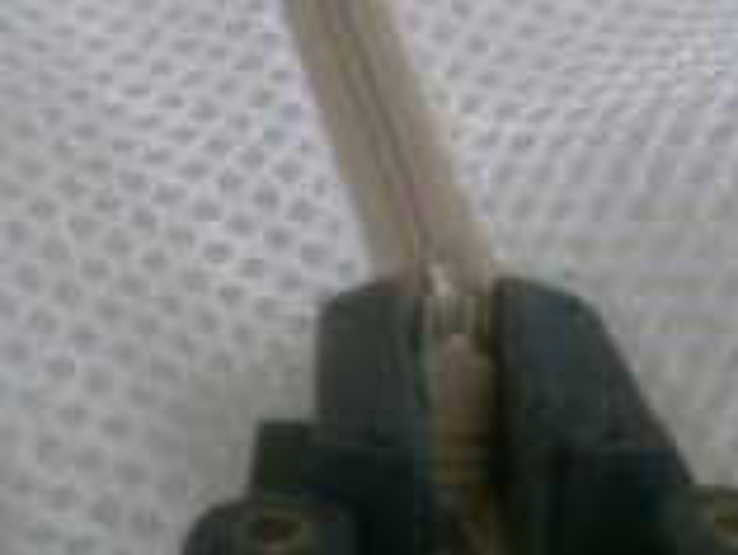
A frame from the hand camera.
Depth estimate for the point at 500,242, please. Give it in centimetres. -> around 10.6 cm
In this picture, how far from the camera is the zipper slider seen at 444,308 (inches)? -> around 3.9 in
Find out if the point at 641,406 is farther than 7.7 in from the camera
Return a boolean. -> false
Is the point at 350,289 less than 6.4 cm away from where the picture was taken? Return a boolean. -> false
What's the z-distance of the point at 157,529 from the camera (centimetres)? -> around 9.3 cm
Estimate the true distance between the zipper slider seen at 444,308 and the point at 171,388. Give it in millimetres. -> around 27 mm
